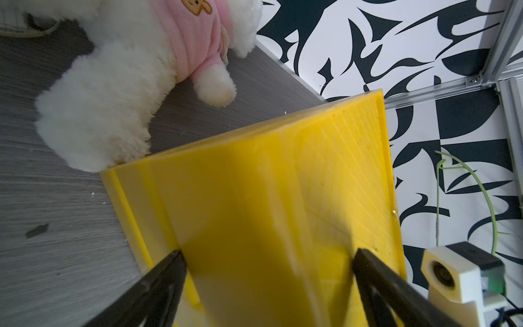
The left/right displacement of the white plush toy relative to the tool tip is 90 mm left.
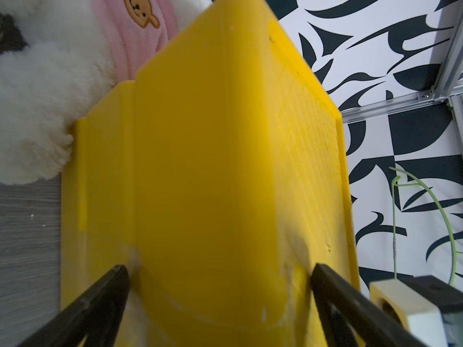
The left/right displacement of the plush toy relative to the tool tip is 133 mm left.
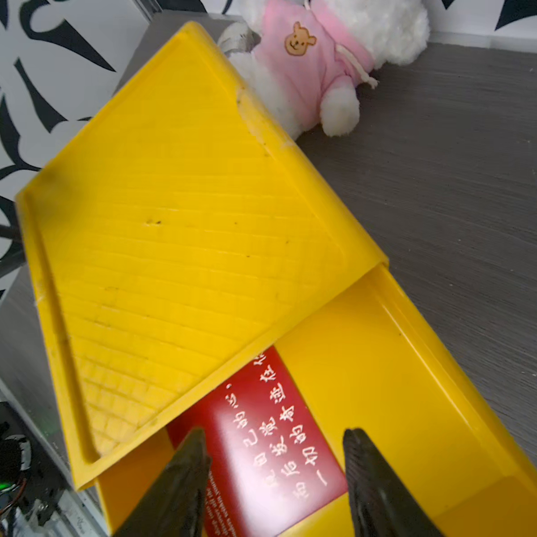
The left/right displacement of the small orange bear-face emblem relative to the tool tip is 16 mm right.
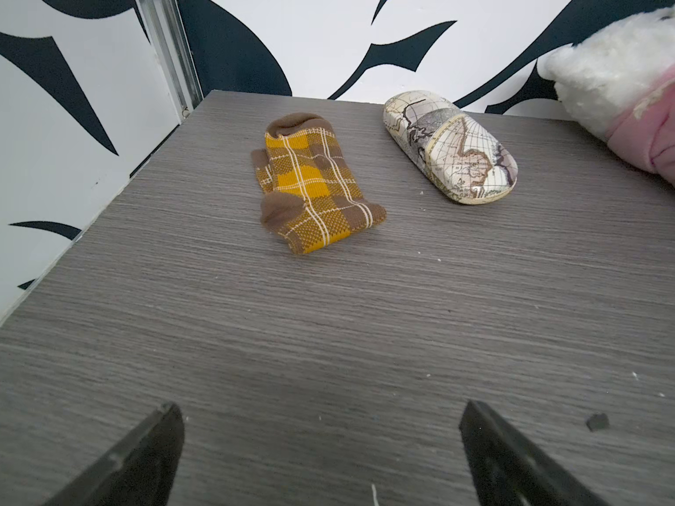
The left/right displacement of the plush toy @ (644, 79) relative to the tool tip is 269 mm right.
